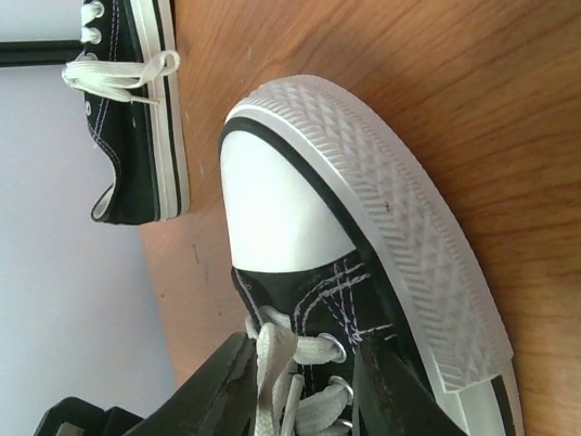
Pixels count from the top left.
The toe cap seen at column 283, row 208 is how far from the camera? Report lengths in centimetres. Number only.
11.4

The spot at column 280, row 296 is how far from the camera? Report lengths in centimetres. Number only.
12.5

The spot at column 20, row 272 is how far from the camera? Report lengths in centimetres. Number only.
65.4

The spot at column 232, row 115 is how far from the camera? Report lengths in centimetres. Number only.
12.8

The spot at column 131, row 369 is how far from the camera? Report lengths in centimetres. Number only.
68.5

The spot at column 78, row 317 is how far from the camera? Report lengths in centimetres. Number only.
67.1

